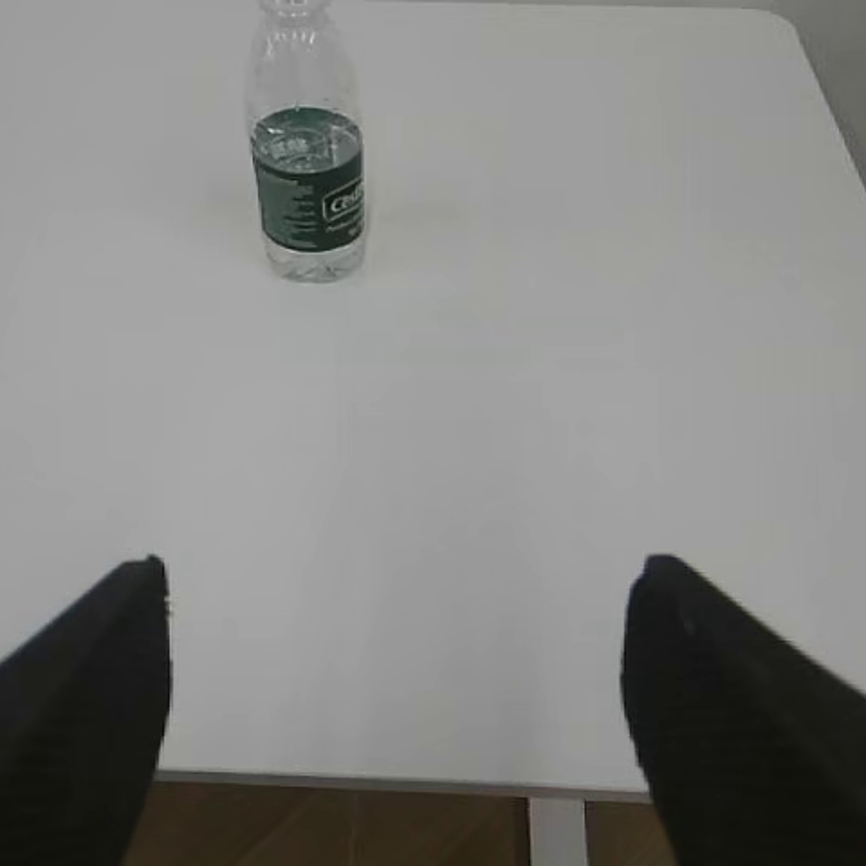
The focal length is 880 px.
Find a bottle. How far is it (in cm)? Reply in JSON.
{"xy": [300, 82], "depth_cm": 43.3}
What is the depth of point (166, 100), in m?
0.63
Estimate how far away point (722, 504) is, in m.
0.43
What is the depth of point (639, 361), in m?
0.48
